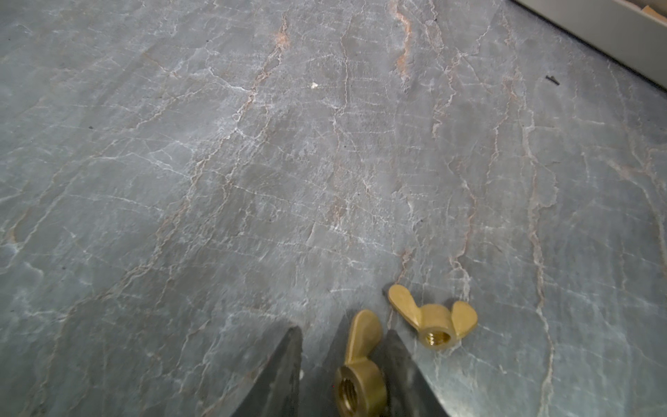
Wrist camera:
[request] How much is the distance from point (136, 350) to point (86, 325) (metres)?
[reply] About 0.024 m.
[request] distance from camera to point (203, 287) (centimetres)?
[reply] About 10.4 cm.
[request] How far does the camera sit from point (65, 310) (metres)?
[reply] About 0.097 m.
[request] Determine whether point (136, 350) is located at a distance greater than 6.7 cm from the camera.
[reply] Yes.
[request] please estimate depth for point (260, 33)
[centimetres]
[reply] About 18.4 cm.
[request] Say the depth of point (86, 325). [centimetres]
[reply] About 9.5 cm.
